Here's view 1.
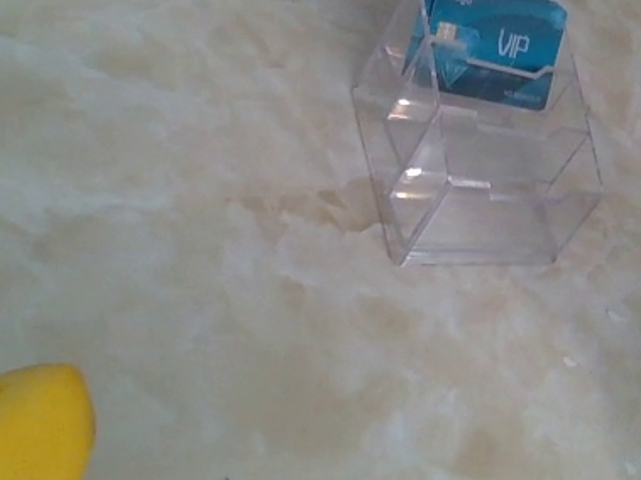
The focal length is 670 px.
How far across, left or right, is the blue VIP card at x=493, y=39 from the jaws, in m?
right: 0.035
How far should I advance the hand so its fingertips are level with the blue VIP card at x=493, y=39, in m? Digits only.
0.250
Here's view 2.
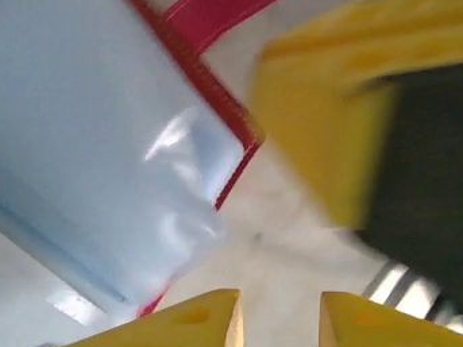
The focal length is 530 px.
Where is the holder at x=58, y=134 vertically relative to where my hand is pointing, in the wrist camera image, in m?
up: 0.001
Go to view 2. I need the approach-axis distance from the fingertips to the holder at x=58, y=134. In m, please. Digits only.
0.068
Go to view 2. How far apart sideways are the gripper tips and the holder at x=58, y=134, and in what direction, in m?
left: 0.065
